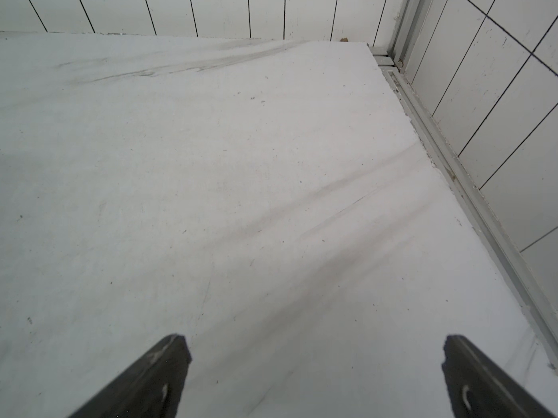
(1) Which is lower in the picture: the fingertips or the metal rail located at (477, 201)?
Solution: the fingertips
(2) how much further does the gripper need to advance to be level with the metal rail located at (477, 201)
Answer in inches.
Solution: 8.1
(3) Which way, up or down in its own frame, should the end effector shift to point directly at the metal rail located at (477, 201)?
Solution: down
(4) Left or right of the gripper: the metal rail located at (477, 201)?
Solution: right
